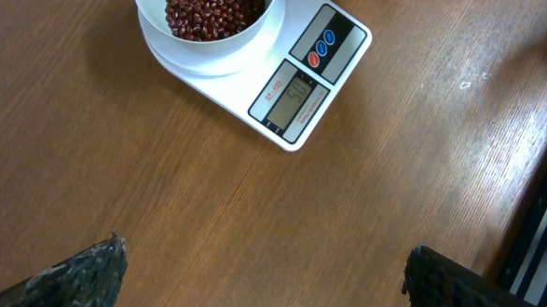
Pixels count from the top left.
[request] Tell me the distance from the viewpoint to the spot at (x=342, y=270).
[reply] It's about 29.0 cm away.
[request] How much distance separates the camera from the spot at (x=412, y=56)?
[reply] Somewhere near 32.4 cm.
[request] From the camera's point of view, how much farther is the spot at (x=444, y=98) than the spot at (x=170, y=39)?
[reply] Roughly 7.0 cm.
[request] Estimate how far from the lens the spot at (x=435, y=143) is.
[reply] The camera is 31.0 cm from the spot at (x=435, y=143).
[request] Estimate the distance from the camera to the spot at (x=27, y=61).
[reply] The depth is 32.1 cm.
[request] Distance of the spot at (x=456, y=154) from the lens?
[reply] Depth: 30.8 cm.
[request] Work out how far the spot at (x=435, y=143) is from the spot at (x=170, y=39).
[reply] That's roughly 27.1 cm.
